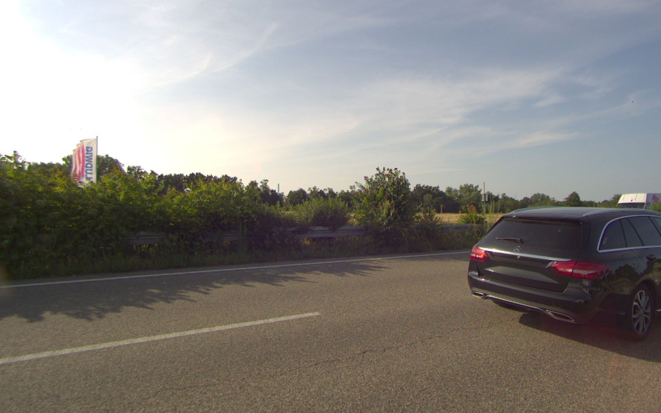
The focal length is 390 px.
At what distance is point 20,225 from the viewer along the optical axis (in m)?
7.46

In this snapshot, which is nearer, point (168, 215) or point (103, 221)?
point (103, 221)

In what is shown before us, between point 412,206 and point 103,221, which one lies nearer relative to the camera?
point 103,221

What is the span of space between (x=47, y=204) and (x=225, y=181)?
396cm

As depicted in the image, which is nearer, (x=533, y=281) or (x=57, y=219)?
(x=533, y=281)

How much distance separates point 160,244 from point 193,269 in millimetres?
1550

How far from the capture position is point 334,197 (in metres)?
12.2

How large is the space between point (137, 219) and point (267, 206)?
10.5ft

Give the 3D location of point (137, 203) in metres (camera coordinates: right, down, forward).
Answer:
(-4.38, -0.06, 8.74)

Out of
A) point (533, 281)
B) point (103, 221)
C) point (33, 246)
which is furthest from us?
point (103, 221)

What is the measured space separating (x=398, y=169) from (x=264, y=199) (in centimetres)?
469

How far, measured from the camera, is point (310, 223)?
36.7ft

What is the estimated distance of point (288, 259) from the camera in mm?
9339

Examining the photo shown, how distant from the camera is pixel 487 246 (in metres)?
3.70

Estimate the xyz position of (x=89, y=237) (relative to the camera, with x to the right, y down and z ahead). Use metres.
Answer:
(-5.07, 0.63, 8.07)

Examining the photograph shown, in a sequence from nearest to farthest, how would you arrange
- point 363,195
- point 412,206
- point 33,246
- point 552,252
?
point 552,252 → point 33,246 → point 363,195 → point 412,206

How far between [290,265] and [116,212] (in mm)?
3913

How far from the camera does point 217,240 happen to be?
30.5 ft

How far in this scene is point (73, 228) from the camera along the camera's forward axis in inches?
315

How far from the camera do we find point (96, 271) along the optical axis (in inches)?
293

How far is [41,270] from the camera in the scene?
712cm

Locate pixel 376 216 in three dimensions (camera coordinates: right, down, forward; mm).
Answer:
(1298, 278, 11225)

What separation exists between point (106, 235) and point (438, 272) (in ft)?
23.6
